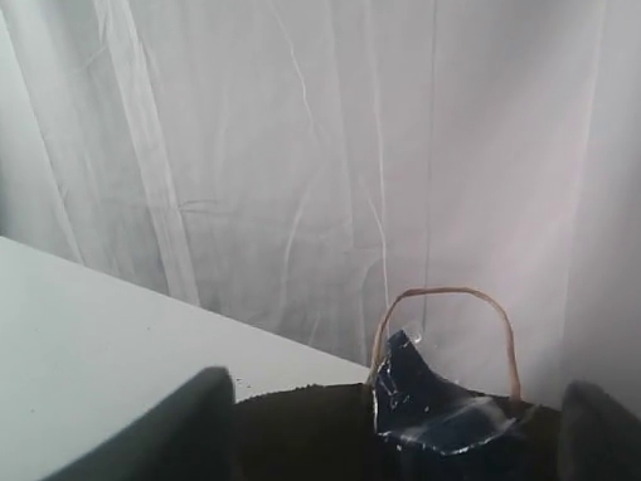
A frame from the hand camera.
**Is the dark blue packet located at x=435, y=414 positioned less than 300 mm from the arm's fingertips?
(A) No
(B) Yes**
B

